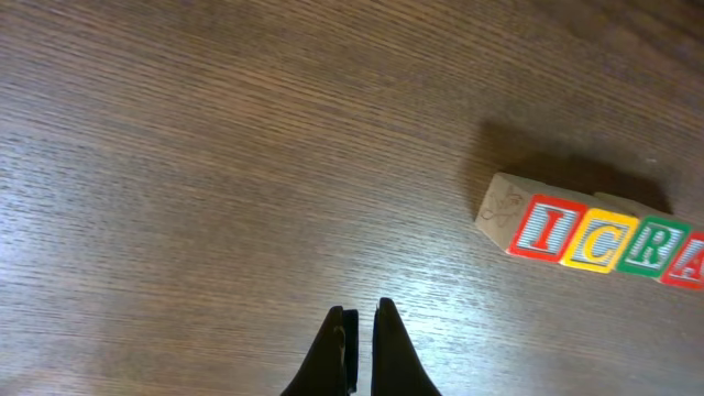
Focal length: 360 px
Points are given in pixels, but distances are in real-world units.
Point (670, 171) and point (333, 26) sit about 0.195 meters from each other.
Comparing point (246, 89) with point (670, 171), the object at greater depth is point (670, 171).
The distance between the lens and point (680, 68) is 0.171 meters.
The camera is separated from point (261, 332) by 0.189 meters.
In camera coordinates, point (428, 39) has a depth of 0.148 meters.
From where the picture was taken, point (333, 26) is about 0.141 meters away.
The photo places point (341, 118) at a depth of 0.154 meters.
